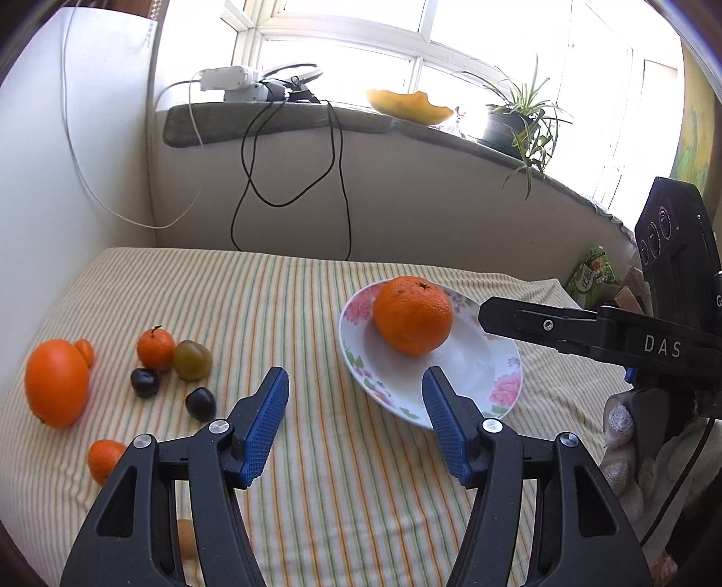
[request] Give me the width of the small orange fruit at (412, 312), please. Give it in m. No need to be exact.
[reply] roughly 0.07 m
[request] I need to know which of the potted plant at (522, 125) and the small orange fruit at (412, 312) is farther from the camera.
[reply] the potted plant
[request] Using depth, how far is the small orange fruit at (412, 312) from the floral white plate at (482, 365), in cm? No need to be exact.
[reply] roughly 10 cm
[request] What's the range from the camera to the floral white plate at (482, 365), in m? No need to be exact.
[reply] roughly 0.24 m
